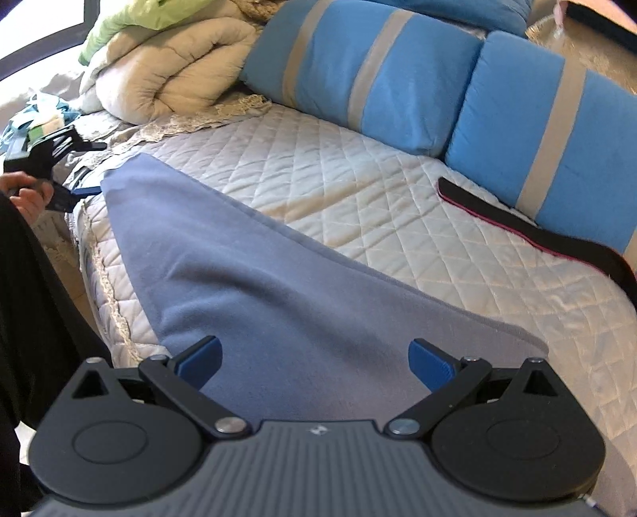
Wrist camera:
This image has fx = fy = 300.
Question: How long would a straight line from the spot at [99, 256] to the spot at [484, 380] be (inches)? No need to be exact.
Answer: 15 inches.

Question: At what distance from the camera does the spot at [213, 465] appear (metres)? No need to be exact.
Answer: 0.04 metres.

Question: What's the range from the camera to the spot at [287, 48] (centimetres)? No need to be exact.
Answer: 59 centimetres.

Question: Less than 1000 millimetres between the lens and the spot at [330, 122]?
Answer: Yep.

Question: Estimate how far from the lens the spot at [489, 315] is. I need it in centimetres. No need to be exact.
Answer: 26 centimetres.

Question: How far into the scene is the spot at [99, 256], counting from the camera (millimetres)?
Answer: 292 millimetres.

